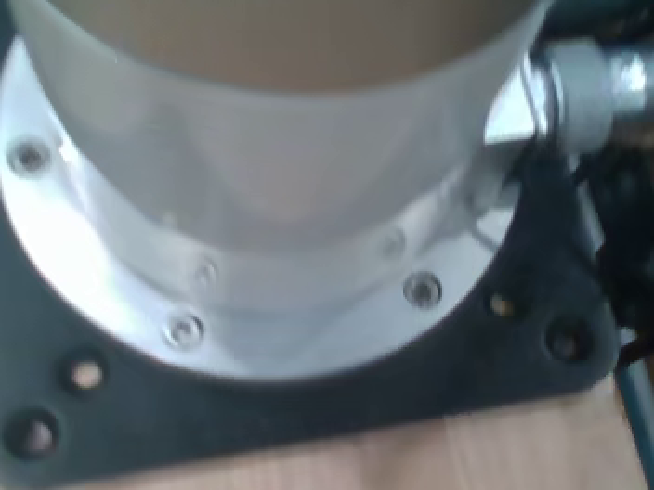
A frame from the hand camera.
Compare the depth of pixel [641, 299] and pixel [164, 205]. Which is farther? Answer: pixel [641, 299]
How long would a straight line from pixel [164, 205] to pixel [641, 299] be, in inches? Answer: 4.9 in
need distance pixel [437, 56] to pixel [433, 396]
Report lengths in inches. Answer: 4.7 in
